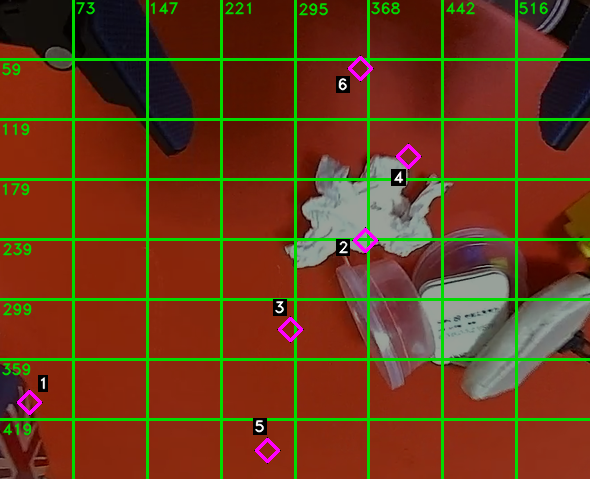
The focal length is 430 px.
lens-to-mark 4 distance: 18 centimetres
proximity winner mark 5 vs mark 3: mark 3
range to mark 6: 16 centimetres
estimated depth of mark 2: 17 centimetres
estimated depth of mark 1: 30 centimetres
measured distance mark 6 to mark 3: 14 centimetres
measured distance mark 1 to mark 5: 21 centimetres
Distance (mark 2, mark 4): 4 centimetres
